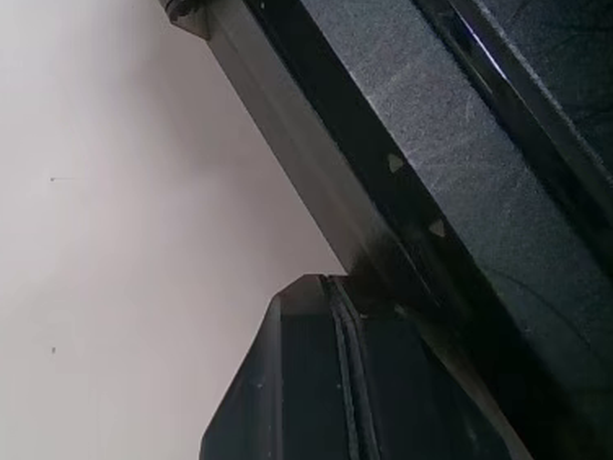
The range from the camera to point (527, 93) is 7.4 centimeters.
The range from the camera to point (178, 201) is 11.0 centimeters.
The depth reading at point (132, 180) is 11.2 centimeters.
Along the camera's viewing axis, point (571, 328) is 6.8 centimeters out.
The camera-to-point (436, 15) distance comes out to 7.8 centimeters.
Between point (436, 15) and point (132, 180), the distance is 5.9 centimeters.
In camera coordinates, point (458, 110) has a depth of 7.5 centimeters.
